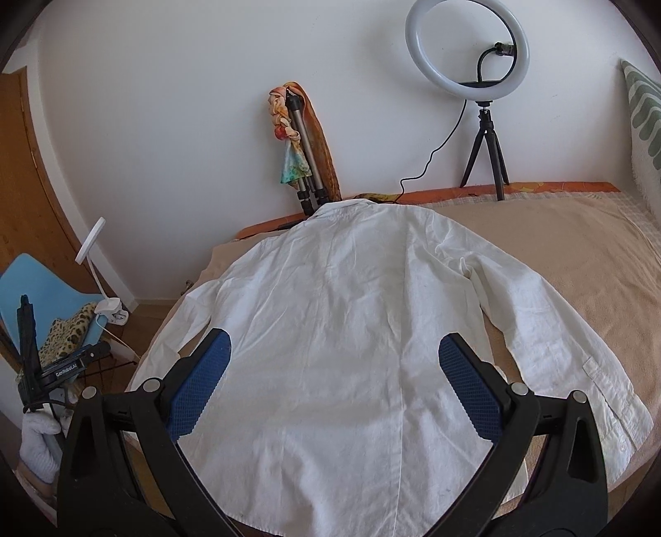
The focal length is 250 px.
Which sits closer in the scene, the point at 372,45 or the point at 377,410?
the point at 377,410

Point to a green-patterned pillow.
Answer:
(645, 120)

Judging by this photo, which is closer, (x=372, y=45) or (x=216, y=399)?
(x=216, y=399)

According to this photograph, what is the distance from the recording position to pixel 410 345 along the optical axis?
0.839 feet

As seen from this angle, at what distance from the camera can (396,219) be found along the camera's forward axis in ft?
1.57

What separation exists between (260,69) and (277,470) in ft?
2.31

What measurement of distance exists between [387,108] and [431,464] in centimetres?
59.6

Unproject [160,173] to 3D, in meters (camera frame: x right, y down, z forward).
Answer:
(-0.563, -0.292, 0.671)

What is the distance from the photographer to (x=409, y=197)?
56.5cm

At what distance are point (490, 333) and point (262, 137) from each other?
2.009 feet

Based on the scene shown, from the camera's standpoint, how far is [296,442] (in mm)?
203

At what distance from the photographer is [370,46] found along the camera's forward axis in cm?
38.2

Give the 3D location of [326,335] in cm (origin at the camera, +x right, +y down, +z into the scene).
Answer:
(-0.7, 9.1, 31.1)

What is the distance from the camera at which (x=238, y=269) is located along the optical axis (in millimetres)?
503

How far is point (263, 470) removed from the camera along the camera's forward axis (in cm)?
18.5

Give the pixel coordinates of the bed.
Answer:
(578, 256)

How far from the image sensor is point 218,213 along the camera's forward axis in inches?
29.09

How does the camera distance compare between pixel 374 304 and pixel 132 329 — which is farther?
pixel 132 329

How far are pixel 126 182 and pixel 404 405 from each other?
108.9 cm
